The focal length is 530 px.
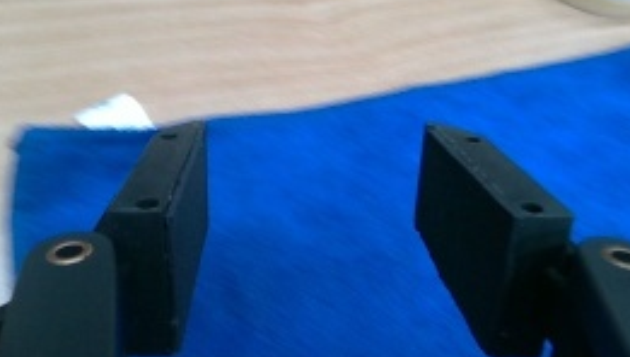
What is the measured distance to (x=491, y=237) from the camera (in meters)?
0.080

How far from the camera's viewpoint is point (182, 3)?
0.735ft

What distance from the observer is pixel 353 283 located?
6.33 inches

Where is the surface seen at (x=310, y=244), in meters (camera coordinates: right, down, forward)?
(-0.002, 0.020, 0.165)

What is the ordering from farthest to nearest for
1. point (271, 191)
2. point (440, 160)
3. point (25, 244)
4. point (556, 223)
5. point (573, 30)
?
1. point (573, 30)
2. point (271, 191)
3. point (25, 244)
4. point (440, 160)
5. point (556, 223)

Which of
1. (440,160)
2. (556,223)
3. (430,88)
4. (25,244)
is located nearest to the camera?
(556,223)

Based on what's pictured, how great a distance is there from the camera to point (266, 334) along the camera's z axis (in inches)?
5.79

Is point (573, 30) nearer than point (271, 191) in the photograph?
No

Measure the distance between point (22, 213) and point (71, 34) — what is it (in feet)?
0.299

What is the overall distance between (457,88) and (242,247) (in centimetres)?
11.2

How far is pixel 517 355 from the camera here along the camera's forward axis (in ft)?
0.268

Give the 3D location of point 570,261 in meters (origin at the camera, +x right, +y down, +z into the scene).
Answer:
(0.033, 0.011, 0.073)

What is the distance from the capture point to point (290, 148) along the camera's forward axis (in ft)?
0.602

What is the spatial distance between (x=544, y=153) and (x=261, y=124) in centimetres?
10.7

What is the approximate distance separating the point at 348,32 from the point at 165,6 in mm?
82

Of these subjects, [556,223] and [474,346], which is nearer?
[556,223]

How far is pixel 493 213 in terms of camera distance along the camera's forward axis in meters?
0.079

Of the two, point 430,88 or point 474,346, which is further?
point 430,88

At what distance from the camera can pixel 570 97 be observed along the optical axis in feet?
0.731

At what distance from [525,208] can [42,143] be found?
134 millimetres

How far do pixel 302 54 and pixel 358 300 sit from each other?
108mm

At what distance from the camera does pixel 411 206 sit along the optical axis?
18.1 centimetres

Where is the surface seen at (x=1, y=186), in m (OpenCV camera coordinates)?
(-0.100, 0.003, 0.159)
